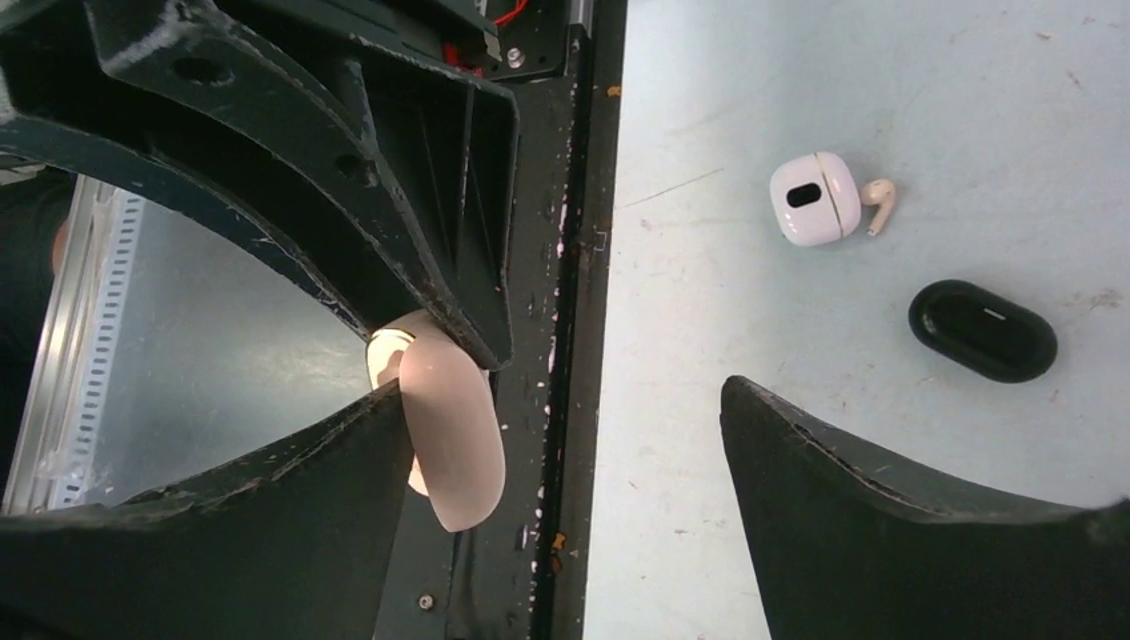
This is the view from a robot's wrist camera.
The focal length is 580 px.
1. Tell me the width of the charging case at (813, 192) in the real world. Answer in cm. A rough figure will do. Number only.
4
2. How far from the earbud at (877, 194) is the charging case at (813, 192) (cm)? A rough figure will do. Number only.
4
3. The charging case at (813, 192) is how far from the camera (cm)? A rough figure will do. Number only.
33
